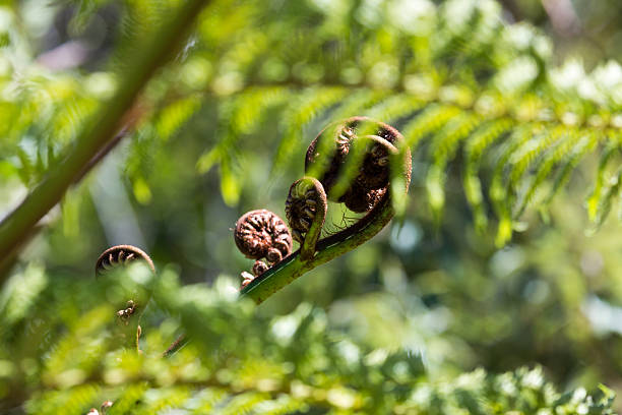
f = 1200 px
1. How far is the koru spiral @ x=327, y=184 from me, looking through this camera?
~798 millimetres
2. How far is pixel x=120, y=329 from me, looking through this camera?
~747 millimetres
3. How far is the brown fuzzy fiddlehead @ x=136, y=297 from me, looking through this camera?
~714 millimetres
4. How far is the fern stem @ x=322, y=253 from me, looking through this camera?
~759 millimetres
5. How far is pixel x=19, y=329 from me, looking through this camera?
~742 millimetres
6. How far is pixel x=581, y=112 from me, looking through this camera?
~1192 millimetres
